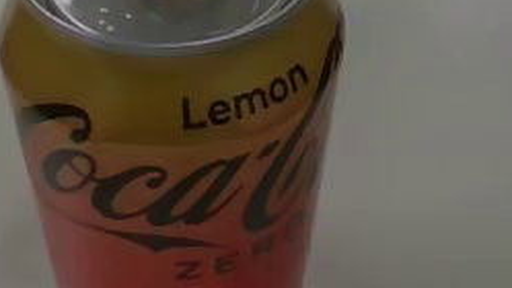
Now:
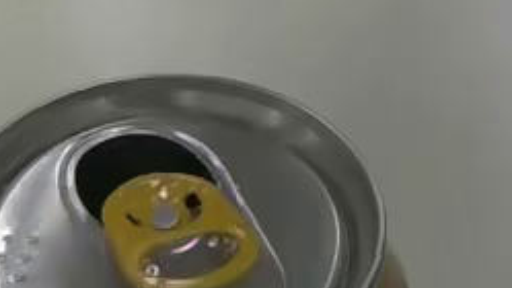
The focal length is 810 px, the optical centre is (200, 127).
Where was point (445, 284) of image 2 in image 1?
[377, 69]
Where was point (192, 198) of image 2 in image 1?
out of view
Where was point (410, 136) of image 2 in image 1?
out of view
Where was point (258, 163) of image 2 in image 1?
out of view
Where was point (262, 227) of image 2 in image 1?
out of view
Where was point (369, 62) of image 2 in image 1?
out of view
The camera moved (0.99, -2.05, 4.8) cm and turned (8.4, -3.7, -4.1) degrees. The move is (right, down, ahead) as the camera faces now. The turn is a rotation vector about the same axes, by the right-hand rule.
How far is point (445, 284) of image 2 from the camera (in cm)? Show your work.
Match in image 1: (377, 69)
Lens distortion: small
With the camera's turn undone = (377, 69) rotated by (-8.4, 3.7, 4.1) degrees = (433, 203)
Disparity in y = 203 − 284 = -81 px
Pixels from centre = 203 − 127 = 76 px
Depth = (focal length × move down − pixels from centre × move ahead) ÷ disparity = (810 × (-2.05) − 76 × 4.8) ÷ (-81) = (-1660.5 − 364.8) ÷ (-81) = -2025.3 ÷ (-81) = 25.0 cm
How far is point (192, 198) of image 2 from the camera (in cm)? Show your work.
Match in image 1: out of view, so can't triangulate
Depth ≈ 10.3 cm
